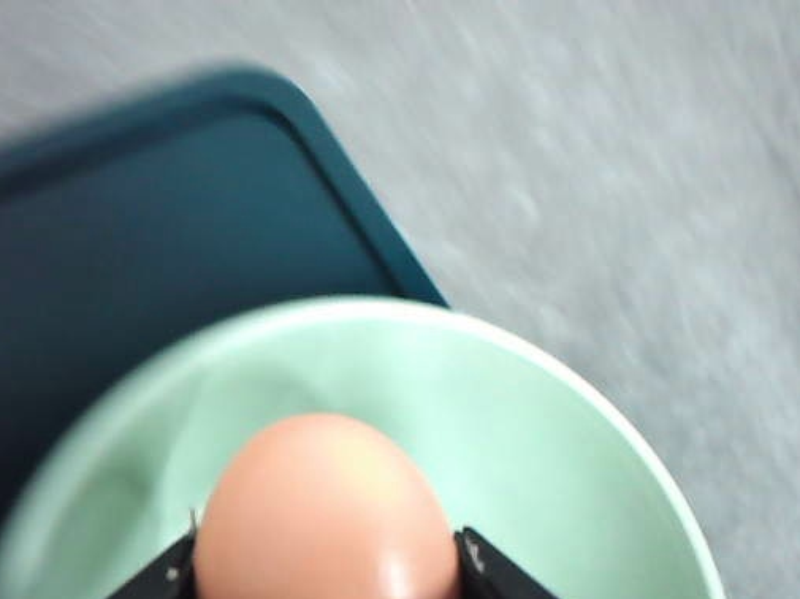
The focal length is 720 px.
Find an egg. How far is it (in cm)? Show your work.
Location: (327, 579)
Edges: (196, 593), (456, 582)
Apparent size = √((456 - 196)² + (593 - 582)²) = 260 px
True size ≈ 3.9 cm
Distance = focal length × true size / apparent size = 720 × 3.9 / 260 = 10.8 cm
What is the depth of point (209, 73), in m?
0.226
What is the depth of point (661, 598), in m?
0.163
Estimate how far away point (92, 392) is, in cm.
19.1
